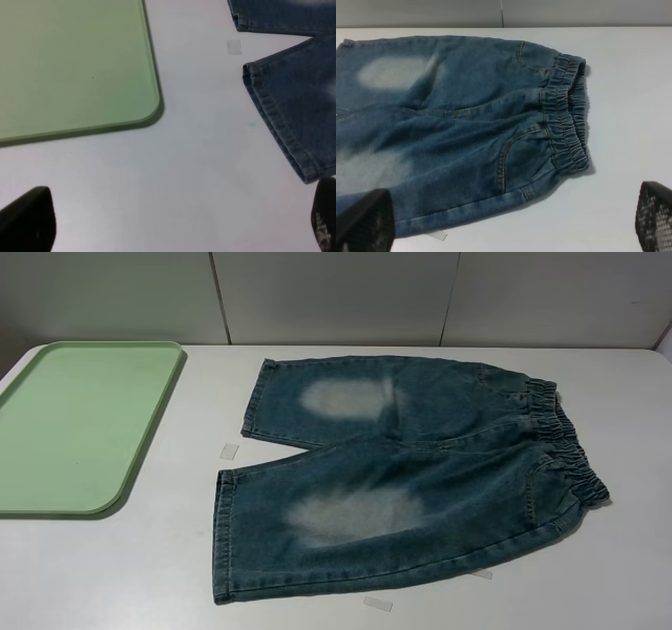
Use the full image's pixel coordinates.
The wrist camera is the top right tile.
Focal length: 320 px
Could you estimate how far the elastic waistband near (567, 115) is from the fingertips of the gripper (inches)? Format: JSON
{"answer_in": 14.0}
